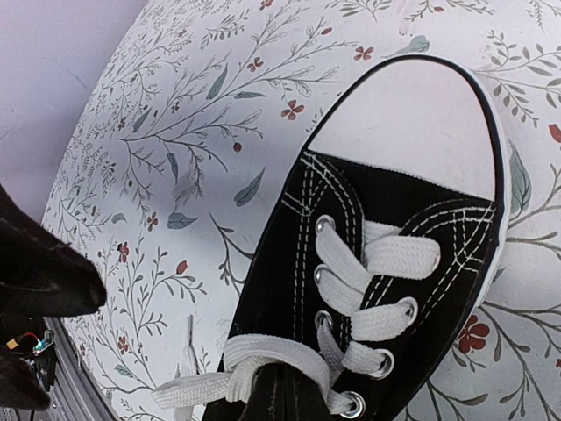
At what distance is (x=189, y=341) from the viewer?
0.164 m

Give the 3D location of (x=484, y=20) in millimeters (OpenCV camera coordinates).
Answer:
(113, -104, 117)

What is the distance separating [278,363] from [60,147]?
626 millimetres

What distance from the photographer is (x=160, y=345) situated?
0.176 m

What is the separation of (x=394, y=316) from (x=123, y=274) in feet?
0.724

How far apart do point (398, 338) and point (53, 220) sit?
50.0cm

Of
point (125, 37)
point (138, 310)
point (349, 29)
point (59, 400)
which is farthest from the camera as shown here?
point (125, 37)

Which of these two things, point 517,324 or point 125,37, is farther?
point 125,37

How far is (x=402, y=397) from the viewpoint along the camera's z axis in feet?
0.245

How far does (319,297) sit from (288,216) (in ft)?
0.108

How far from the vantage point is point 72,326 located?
0.260 metres

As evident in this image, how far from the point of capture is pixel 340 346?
0.290 ft

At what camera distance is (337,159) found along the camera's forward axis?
0.327 ft

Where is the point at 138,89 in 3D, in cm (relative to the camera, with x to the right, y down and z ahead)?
(-17.0, -14.2, 30.9)

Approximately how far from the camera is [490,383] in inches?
3.21

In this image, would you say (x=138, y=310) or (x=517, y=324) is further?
(x=138, y=310)

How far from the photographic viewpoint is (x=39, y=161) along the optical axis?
456mm
